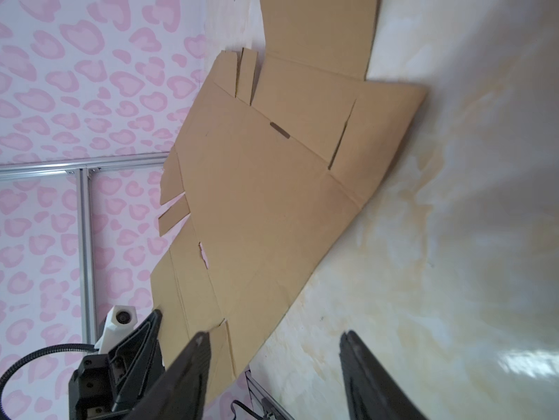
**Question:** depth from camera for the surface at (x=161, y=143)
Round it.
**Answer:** 81 cm

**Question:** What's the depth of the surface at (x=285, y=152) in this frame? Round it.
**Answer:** 20 cm

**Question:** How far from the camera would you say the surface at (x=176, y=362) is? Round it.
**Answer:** 7 cm

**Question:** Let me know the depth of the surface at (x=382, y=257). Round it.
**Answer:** 15 cm

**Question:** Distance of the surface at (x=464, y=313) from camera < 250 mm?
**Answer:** Yes

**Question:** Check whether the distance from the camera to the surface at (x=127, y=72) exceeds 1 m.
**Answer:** No

